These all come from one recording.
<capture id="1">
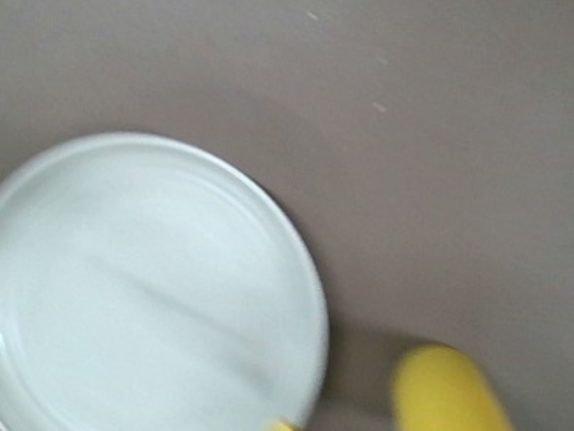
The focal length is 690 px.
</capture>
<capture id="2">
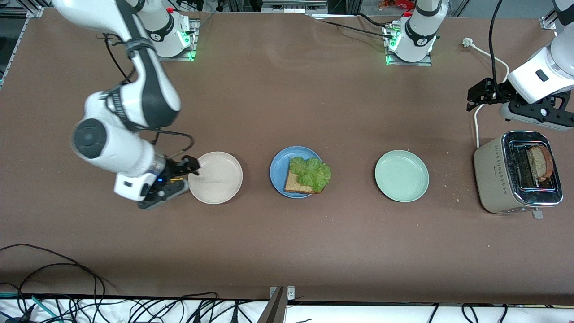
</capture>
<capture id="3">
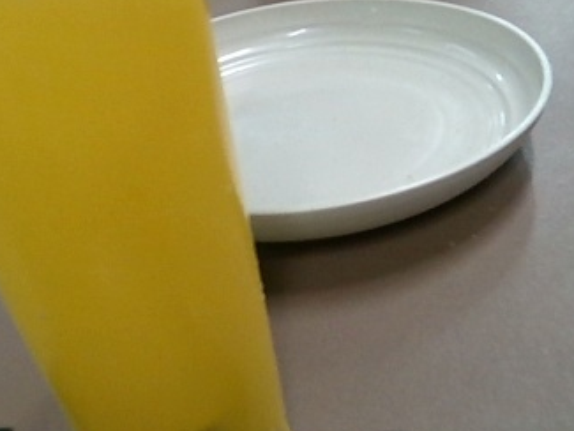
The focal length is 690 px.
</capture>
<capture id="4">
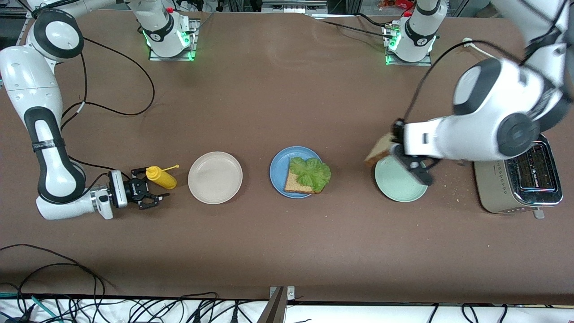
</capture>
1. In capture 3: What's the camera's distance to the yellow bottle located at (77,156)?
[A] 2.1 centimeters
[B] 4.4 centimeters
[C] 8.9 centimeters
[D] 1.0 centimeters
C
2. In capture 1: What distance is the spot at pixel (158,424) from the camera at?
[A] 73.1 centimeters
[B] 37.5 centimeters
B
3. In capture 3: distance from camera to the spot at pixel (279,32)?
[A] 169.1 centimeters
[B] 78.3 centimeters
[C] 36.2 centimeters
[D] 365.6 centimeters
C
